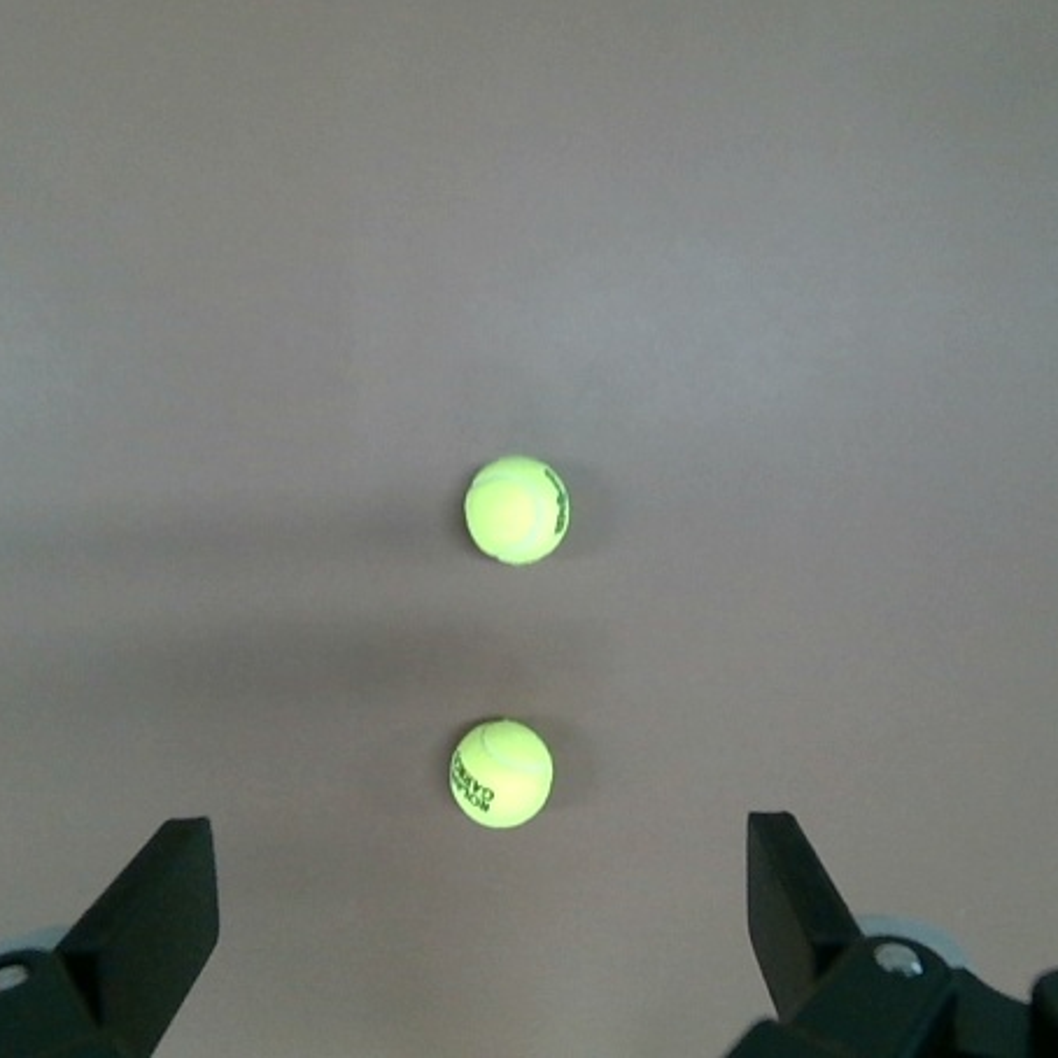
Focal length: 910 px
The width across the ball seen at (x=502, y=760) works out to 2.6 in.
The ball seen at (x=502, y=760) lies at roughly 22.6 in from the camera.
